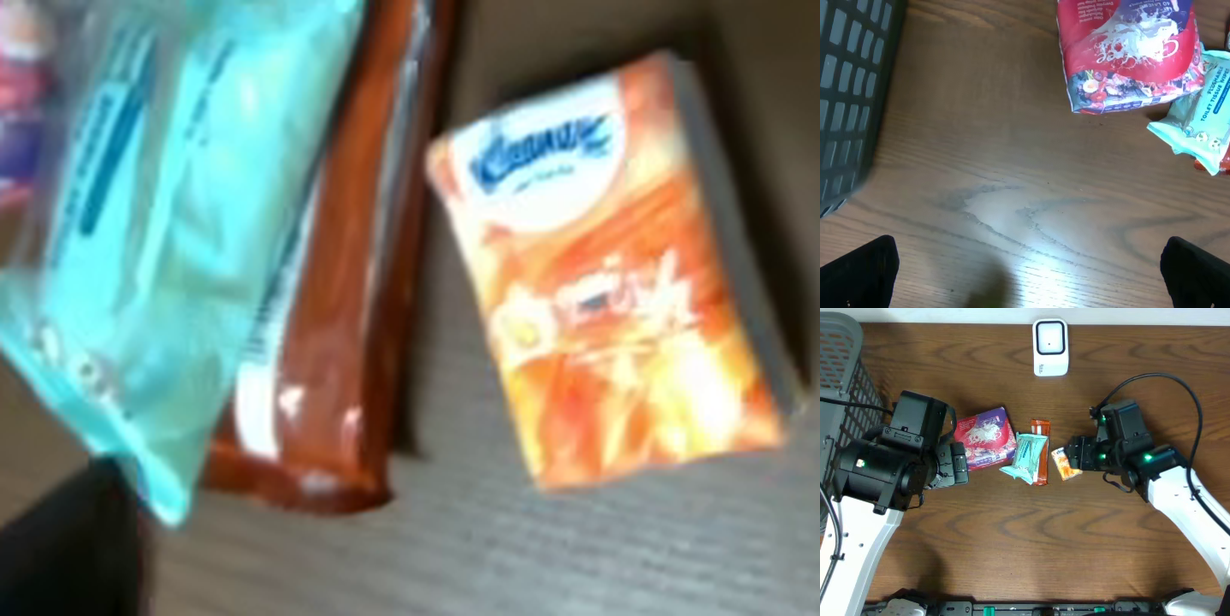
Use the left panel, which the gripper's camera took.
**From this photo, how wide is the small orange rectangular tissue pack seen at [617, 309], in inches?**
2.1 inches.

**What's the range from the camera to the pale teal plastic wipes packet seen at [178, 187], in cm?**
19.9 centimetres.

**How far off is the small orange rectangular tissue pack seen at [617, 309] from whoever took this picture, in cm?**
18.2 centimetres.

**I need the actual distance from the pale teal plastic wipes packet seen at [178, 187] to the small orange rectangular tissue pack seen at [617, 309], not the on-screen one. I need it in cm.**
9.0 centimetres.

